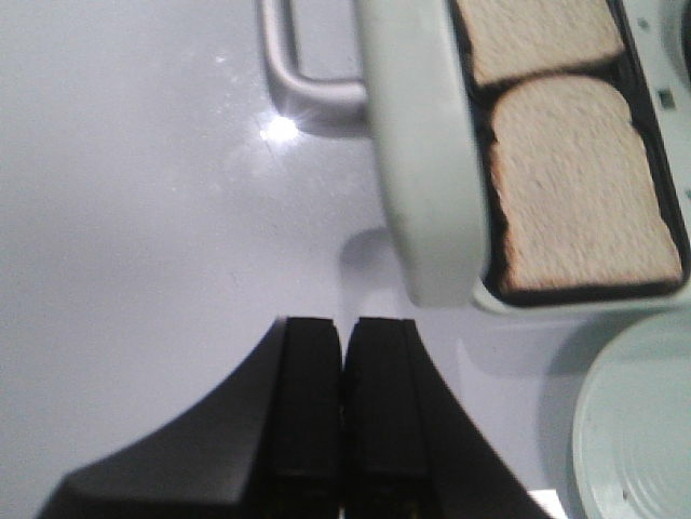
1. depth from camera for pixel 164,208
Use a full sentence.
The estimated depth of pixel 164,208 from the camera is 0.416 m.
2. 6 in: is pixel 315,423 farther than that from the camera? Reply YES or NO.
NO
